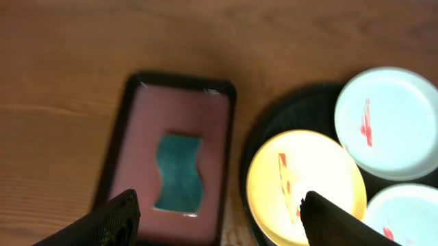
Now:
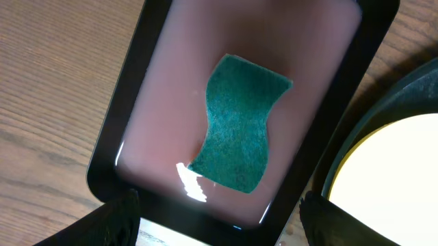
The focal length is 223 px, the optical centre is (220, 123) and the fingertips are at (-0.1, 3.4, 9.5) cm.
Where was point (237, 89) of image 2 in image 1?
[173, 150]
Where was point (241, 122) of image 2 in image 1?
[179, 168]
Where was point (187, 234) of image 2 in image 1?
out of view
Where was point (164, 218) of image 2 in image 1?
out of view
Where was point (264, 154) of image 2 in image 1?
[198, 184]
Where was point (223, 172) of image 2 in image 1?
[175, 203]
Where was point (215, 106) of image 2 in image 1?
[162, 164]
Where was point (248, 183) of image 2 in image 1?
[192, 205]
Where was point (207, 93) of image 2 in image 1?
[157, 159]
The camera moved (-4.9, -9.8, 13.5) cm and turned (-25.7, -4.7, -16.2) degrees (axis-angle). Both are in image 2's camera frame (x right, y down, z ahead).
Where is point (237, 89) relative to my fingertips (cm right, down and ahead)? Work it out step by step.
Match in image 1: (173, 150)
Lens distortion: small
Without the rotation = (173, 150) rotated by (25.7, 4.7, 16.2) degrees = (198, 36)
Shift in y = 36 - 89 = -53 px
Pixels from centre = 36 - 123 = -87 px
Depth = (focal length × move down - pixels from centre × move ahead) / shift = (223 × (-9.8) - (-87) × 13.5) / (-53) = (-2185.4 - (-1174.5)) / (-53) = -1010.9 / (-53) = 19.1 cm
Right of the camera = (x - centre x) × depth / focal length = (237 - 220) × 19.1 / 223 = 1.5 cm
Down from the camera = (y - centre y) × depth / focal length = (89 - 123) × 19.1 / 223 = -2.9 cm
From the fingertips = (right, down, depth) - fingertips = (1.5, -2.9, 19.1) - (-0.1, 3.4, 9.5) = (1.6, -6.3, 9.6) cm
Between the fingers? no
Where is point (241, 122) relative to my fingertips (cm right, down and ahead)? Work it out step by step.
Match in image 1: (179, 168)
Lens distortion: small
Without the rotation = (179, 168) rotated by (25.7, 4.7, 16.2) degrees = (200, 57)
Shift in y = 57 - 122 = -65 px
Pixels from centre = 57 - 123 = -66 px
Depth = (focal length × move down - pixels from centre × move ahead) / shift = (223 × (-9.8) - (-66) × 13.5) / (-65) = (-2185.4 - (-891)) / (-65) = -1294.4 / (-65) = 19.9 cm
Right of the camera = (x - centre x) × depth / focal length = (241 - 220) × 19.9 / 223 = 1.9 cm
Down from the camera = (y - centre y) × depth / focal length = (122 - 123) × 19.9 / 223 = -0.1 cm
From the fingertips = (right, down, depth) - fingertips = (1.9, -0.1, 19.9) - (-0.1, 3.4, 9.5) = (2.0, -3.5, 10.4) cm
Between the fingers? no
